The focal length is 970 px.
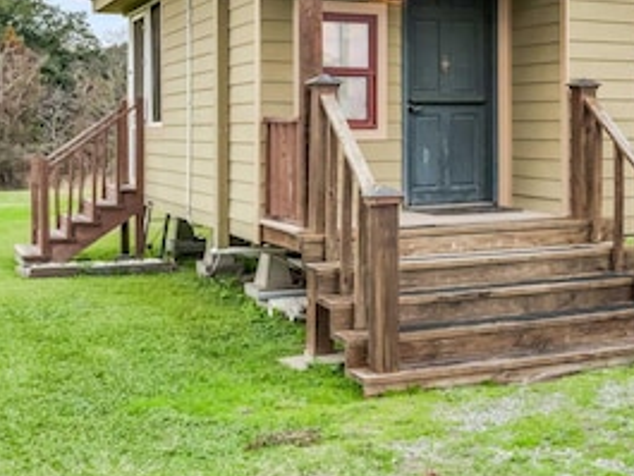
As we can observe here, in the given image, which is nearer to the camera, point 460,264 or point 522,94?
point 460,264

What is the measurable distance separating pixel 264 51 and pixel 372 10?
38.1 inches

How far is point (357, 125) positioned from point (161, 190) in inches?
136

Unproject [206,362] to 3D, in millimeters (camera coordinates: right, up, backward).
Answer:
(-666, -766, -6418)

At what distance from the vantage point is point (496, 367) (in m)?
5.72

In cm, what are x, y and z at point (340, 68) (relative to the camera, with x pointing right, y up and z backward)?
(18, 130, -746)

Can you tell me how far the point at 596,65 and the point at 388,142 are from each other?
175cm

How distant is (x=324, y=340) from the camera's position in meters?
6.27

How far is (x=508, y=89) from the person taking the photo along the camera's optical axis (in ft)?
26.3

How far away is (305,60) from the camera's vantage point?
249 inches

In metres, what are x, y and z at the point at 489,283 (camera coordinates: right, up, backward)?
(1.12, -0.30, -6.31)

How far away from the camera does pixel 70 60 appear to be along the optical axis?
118ft

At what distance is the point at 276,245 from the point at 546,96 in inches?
96.4

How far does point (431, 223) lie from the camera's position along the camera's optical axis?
6.85m

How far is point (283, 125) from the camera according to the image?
22.6 ft

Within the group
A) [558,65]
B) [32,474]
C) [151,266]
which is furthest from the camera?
[151,266]

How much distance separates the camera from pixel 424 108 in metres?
7.89

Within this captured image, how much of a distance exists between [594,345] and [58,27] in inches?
1321

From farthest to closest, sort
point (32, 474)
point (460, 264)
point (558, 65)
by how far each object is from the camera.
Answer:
point (558, 65) > point (460, 264) > point (32, 474)

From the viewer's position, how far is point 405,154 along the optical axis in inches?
309

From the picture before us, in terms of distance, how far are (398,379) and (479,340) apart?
2.16 ft

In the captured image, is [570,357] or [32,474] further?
[570,357]

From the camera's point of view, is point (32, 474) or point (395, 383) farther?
point (395, 383)
